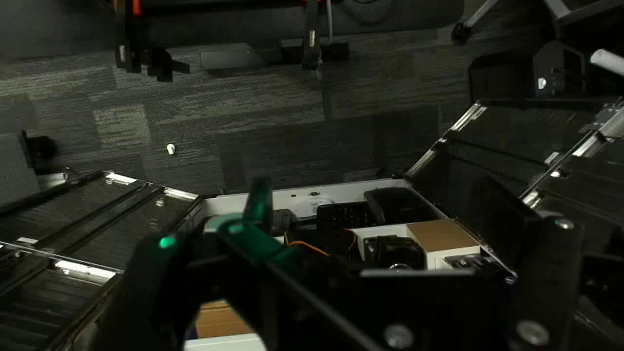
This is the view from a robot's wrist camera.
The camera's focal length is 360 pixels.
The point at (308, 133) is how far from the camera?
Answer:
around 116.4 centimeters
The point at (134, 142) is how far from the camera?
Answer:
around 117.5 centimeters
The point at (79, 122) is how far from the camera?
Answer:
around 116.3 centimeters
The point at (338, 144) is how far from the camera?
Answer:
around 117.1 centimeters
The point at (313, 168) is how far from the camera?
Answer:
around 118.5 centimeters
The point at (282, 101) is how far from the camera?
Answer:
around 114.6 centimeters
